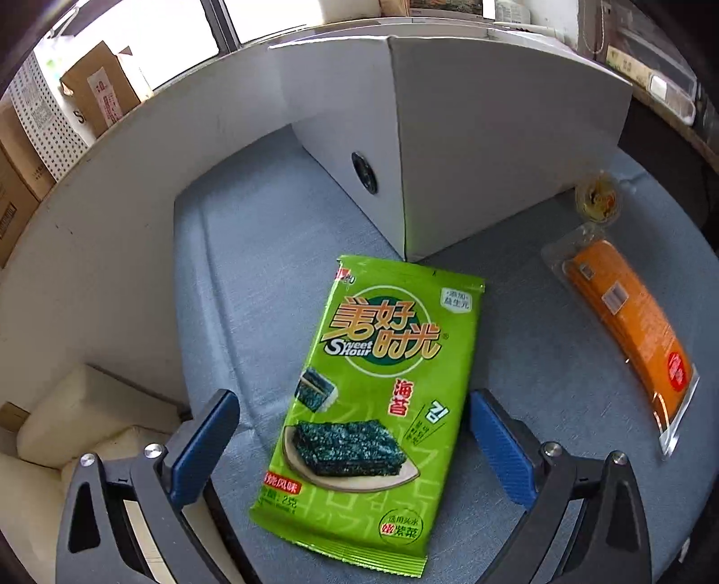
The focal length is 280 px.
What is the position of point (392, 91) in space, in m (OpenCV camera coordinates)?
(0.013, -0.075, 0.071)

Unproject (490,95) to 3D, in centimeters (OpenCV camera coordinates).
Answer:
(5.7, -9.0, 7.8)

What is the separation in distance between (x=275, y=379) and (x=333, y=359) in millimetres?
40

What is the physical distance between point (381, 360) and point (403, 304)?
2.8cm

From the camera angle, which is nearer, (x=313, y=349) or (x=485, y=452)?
(x=485, y=452)

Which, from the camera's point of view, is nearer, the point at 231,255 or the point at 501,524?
the point at 501,524

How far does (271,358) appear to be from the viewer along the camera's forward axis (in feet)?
0.465

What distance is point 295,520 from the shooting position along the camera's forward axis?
0.284 ft

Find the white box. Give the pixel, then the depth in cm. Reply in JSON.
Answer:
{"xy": [494, 135], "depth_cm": 9.7}

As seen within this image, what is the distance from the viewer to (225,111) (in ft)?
0.746

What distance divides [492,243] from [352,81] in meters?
0.122

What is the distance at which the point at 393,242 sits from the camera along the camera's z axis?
15.5cm

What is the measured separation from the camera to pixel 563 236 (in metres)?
0.147

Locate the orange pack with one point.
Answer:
[629,324]

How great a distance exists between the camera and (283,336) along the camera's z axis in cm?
14.7

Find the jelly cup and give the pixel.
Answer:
(598, 202)

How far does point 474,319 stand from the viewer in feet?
0.394

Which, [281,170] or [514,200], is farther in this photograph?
[281,170]

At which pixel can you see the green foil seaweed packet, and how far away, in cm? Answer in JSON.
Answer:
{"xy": [382, 387], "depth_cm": 10.9}

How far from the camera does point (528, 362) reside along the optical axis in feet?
0.383

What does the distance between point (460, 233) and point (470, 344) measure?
71 mm
